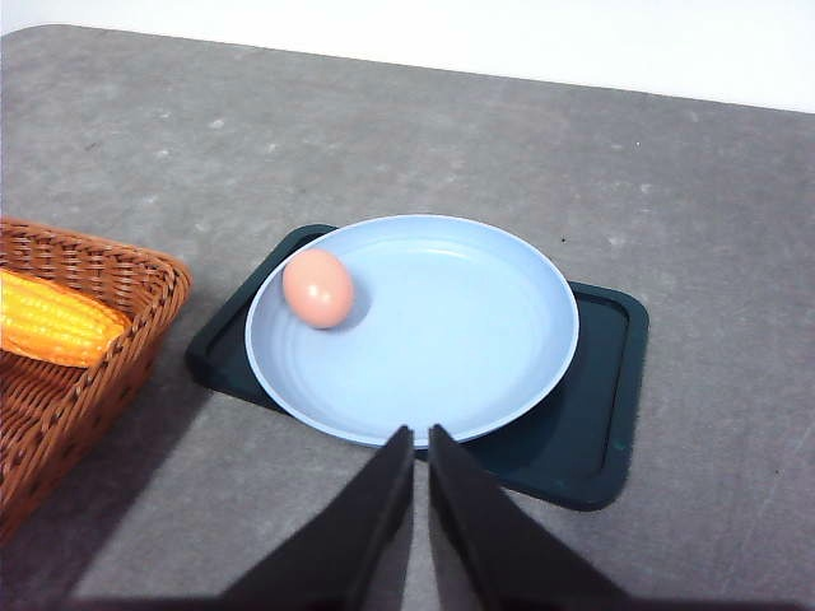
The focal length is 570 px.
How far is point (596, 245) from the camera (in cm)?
44.8
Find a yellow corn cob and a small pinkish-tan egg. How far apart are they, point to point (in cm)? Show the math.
Yellow corn cob: at (51, 318), depth ~ 32.8 cm
Small pinkish-tan egg: at (317, 288), depth ~ 35.0 cm
Difference in the image plane ~ 14.7 cm
Depth difference = 35.0 - 32.8 = 2.2 cm
Total distance = sqrt(difference in the image plane**2 + depth difference**2) = sqrt(14.7**2 + 2.2**2) = 14.9 cm
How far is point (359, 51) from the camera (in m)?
0.723
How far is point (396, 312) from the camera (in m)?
0.384
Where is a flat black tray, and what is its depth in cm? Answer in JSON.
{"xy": [586, 420], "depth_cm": 32.5}
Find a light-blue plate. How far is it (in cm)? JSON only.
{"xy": [459, 331], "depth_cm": 37.1}
